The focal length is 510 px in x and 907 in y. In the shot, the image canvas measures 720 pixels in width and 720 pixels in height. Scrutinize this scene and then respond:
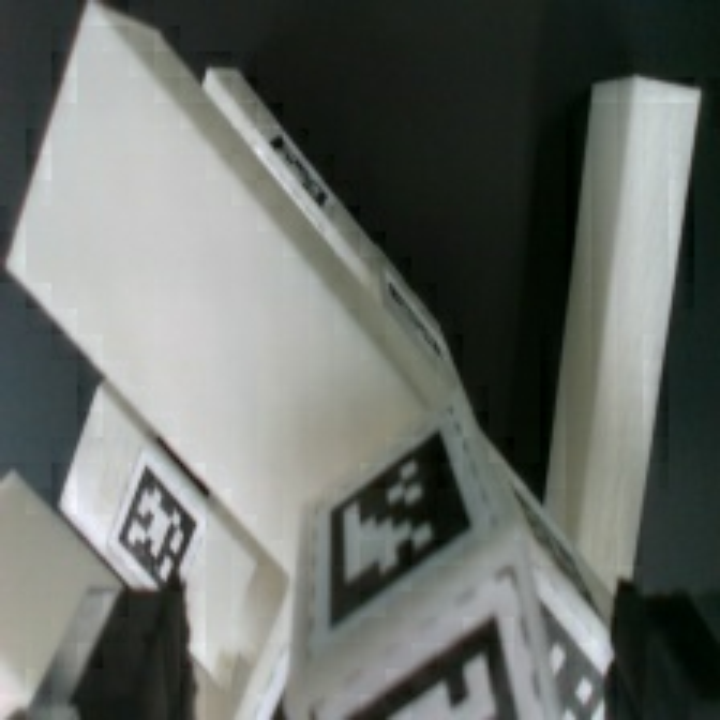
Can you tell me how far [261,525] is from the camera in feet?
0.300

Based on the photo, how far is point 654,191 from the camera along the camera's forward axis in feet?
0.501

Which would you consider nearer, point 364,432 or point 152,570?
point 364,432

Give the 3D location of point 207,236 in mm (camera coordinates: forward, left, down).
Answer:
(85, 26, -11)

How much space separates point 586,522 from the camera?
166 mm

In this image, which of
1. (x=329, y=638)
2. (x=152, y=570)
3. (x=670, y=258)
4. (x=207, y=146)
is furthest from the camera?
(x=152, y=570)

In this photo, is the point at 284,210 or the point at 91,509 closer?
the point at 284,210

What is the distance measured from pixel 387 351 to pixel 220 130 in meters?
0.037

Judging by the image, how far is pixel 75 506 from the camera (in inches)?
6.78

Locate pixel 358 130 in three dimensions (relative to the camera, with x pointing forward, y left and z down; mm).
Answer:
(181, 2, -45)

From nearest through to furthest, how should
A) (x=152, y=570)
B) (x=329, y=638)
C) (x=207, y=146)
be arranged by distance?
(x=329, y=638) → (x=207, y=146) → (x=152, y=570)

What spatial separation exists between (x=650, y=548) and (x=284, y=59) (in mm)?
176

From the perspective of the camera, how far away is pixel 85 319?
0.288 feet

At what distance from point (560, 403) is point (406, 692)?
147mm

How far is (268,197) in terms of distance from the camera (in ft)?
0.292

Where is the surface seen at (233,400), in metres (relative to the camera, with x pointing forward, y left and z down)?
(0.089, 0.023, 0.005)

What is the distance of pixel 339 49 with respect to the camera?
0.178m

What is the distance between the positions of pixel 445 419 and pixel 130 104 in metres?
0.058

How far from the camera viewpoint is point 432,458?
0.245 feet

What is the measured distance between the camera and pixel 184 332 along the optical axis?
0.087 meters

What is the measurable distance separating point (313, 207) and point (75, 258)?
77 millimetres

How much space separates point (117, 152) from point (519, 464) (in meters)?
0.158

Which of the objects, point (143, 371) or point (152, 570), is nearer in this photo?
point (143, 371)
